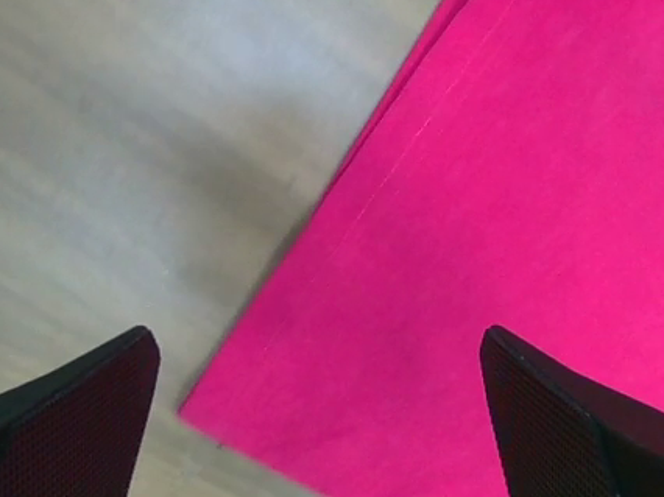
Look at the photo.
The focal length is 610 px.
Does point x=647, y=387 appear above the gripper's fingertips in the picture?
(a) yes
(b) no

b

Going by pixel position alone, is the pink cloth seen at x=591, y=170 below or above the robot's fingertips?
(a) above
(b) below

a

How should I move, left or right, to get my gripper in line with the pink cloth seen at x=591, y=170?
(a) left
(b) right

b

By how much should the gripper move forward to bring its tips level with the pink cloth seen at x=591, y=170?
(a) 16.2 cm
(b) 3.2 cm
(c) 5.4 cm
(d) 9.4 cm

d

